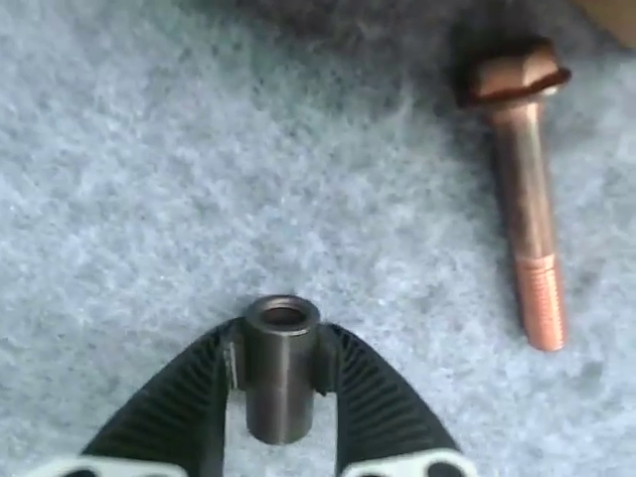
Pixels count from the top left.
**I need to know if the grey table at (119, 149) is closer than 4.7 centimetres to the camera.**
No

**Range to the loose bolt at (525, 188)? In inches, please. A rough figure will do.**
Maybe 4 inches.

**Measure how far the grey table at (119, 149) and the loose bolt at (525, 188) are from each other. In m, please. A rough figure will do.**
The distance is about 0.09 metres.

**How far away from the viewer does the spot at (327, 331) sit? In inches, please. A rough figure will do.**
I'd say 4 inches.

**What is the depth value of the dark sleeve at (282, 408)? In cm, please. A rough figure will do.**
Looks like 11 centimetres.

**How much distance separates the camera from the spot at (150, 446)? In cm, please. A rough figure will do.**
Around 8 centimetres.

